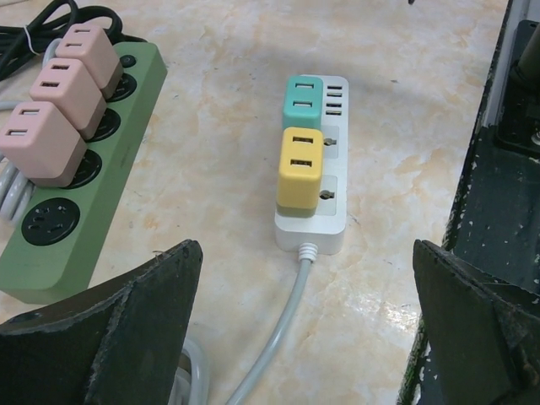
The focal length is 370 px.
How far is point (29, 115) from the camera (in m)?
0.23
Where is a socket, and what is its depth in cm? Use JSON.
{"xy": [42, 273], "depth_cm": 22.4}
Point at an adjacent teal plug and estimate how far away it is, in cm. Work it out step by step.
Position in the image: (303, 94)
Opposite edges: (284, 102), (321, 102)
Span in pixels = 321 - 284 = 37 px
Real span ≈ 2.4 cm
Distance from the camera = focal length · real span / span in pixels = 370 · 2.4 / 37 = 24.0 cm
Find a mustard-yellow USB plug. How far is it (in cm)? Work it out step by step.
Position in the image: (303, 147)
Opposite edges: (296, 215), (304, 128)
Span in pixels = √((304 - 296)² + (215 - 128)²) = 87 px
Real span ≈ 5.5 cm
Distance from the camera = focal length · real span / span in pixels = 370 · 5.5 / 87 = 23.4 cm
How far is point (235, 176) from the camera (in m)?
0.30
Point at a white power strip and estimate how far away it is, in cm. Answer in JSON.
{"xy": [318, 229], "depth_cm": 24.0}
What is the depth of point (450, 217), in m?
0.28
